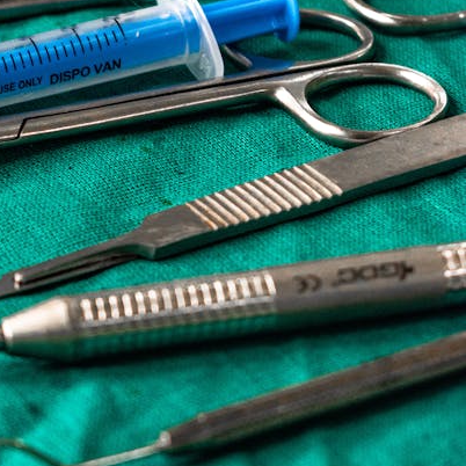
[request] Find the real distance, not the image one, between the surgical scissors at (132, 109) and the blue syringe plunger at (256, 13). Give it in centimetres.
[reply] approx. 3.1 cm
